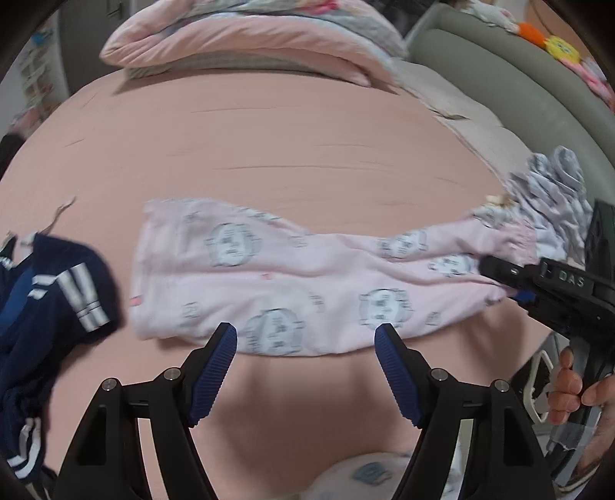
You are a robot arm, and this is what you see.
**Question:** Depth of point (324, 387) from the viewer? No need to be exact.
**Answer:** Maybe 6 in.

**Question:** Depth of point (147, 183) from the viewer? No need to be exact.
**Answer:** Maybe 9 in.

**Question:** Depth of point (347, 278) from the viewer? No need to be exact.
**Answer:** Maybe 8 in.

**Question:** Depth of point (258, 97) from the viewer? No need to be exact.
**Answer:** Maybe 15 in.

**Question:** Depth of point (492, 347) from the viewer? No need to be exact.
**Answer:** Maybe 8 in.

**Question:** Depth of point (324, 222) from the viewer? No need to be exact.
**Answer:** Maybe 9 in.

